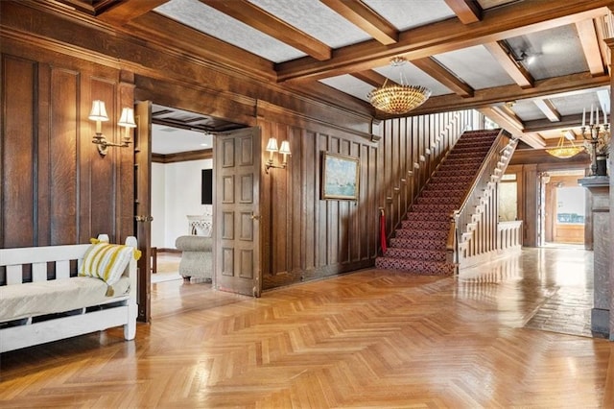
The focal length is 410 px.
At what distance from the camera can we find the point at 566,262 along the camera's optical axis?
8.95m

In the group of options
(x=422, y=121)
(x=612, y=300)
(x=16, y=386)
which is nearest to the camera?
(x=16, y=386)

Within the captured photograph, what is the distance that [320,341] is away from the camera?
11.5 feet

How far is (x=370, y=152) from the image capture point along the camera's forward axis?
7805 mm

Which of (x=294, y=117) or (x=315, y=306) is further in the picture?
(x=294, y=117)

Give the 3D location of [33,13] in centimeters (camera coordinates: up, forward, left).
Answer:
(158, 340, 227)

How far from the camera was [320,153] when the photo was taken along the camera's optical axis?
663 cm

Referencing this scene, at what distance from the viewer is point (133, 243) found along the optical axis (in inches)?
146

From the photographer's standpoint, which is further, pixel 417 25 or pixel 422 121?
pixel 422 121

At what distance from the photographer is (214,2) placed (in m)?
3.70

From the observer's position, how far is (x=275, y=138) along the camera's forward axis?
19.0ft

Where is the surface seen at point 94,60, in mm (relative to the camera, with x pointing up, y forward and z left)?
(1327, 3793, 1967)

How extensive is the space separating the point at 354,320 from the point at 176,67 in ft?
10.9

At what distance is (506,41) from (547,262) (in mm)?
5986

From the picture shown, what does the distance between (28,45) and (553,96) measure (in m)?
6.69

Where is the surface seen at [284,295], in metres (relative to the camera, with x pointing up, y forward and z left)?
(-1.19, 5.37, 0.30)

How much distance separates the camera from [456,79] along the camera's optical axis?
6.01 metres

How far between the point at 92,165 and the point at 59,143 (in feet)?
1.09

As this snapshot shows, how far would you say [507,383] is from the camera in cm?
268

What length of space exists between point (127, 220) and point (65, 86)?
4.30ft

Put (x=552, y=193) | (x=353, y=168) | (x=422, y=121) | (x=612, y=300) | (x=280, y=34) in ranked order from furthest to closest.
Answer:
1. (x=552, y=193)
2. (x=422, y=121)
3. (x=353, y=168)
4. (x=280, y=34)
5. (x=612, y=300)

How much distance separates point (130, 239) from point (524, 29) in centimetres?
415

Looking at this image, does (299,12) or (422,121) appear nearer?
(299,12)
